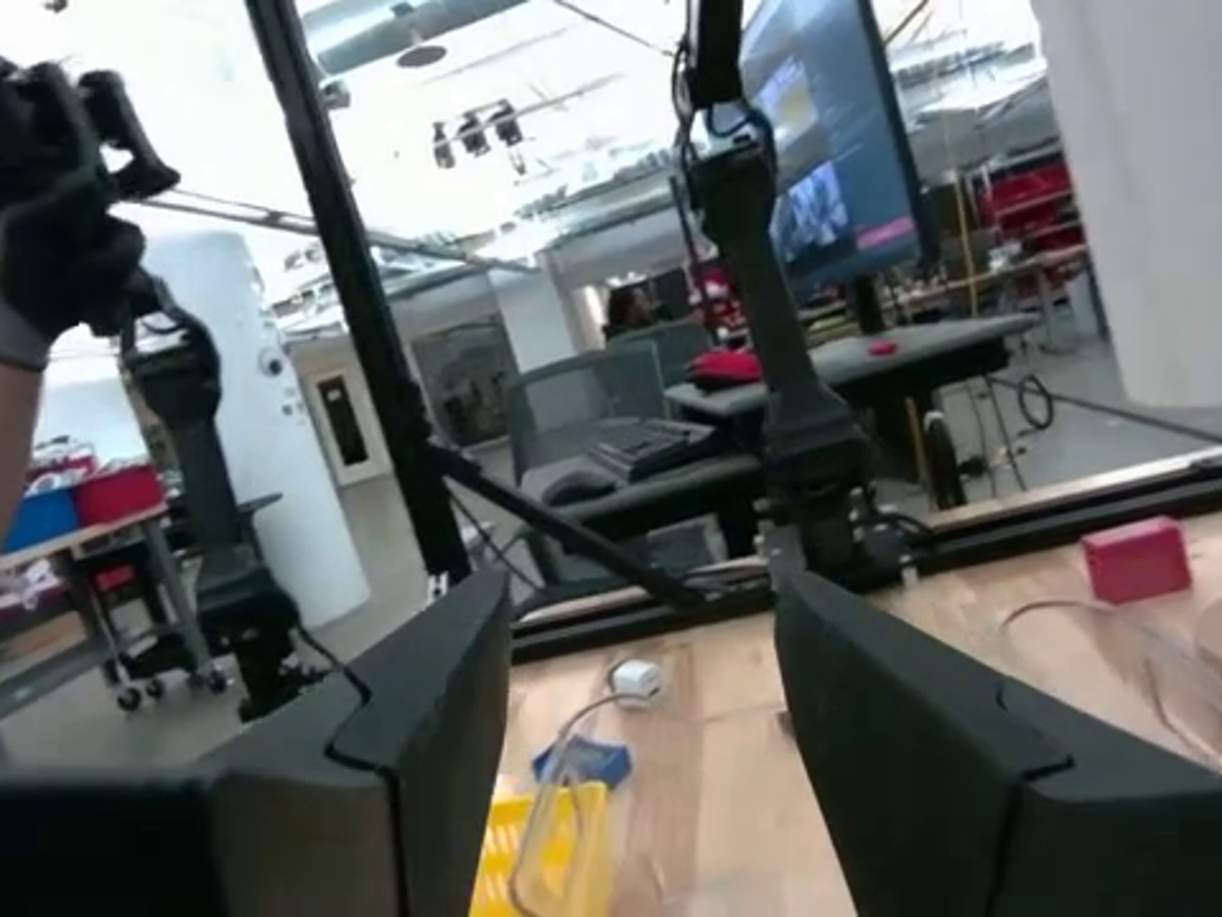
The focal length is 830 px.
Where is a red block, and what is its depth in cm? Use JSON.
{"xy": [1136, 559], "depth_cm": 59.3}
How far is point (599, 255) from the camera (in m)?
5.182
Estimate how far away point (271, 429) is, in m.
4.490
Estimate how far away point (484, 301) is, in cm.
516.6
